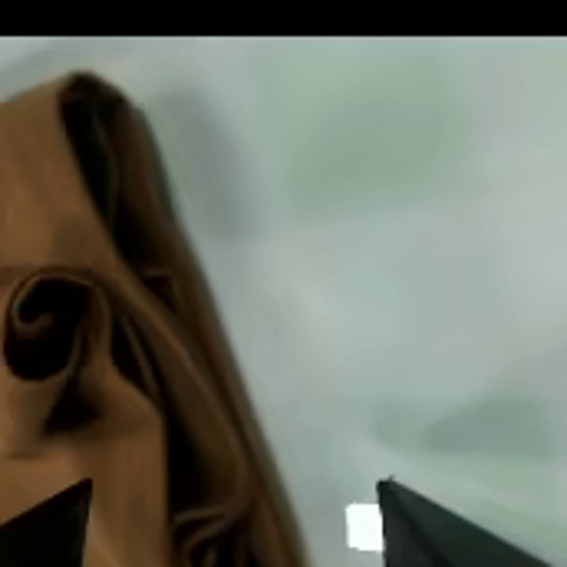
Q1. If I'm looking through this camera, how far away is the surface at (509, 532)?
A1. ~172 millimetres

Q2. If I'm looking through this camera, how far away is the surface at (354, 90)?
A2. ~153 millimetres

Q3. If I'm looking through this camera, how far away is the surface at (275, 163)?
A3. ~169 millimetres

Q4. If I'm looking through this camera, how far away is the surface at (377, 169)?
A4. ~157 millimetres

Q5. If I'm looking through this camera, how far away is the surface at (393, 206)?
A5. ~158 millimetres

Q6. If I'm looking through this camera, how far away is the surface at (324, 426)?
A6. ~191 millimetres

